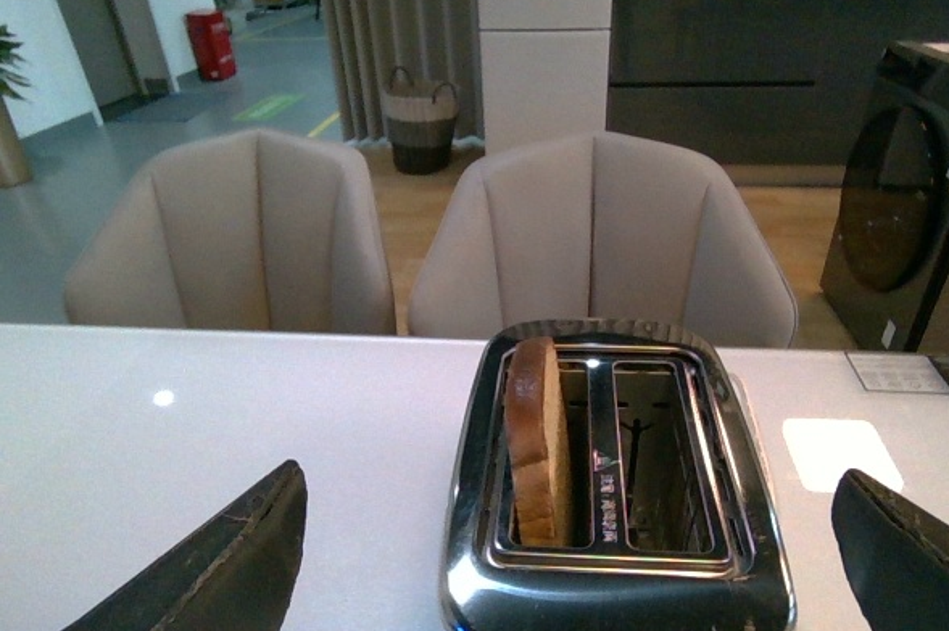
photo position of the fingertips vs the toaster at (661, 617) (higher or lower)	higher
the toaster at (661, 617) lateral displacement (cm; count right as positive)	5
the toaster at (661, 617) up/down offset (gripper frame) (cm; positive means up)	-15
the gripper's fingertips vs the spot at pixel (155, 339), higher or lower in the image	lower
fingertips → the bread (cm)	20
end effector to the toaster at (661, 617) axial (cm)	9
